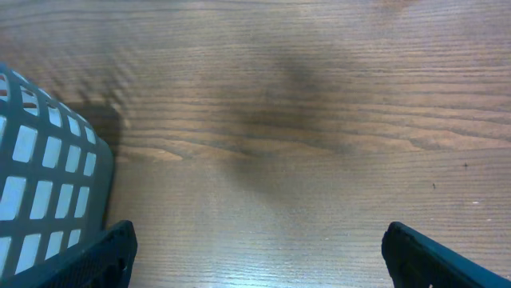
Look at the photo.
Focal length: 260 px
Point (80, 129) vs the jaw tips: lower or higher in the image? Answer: higher
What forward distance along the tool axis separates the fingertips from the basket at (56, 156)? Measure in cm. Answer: 9.7 cm
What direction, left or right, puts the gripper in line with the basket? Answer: left
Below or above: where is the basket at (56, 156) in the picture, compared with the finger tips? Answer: above
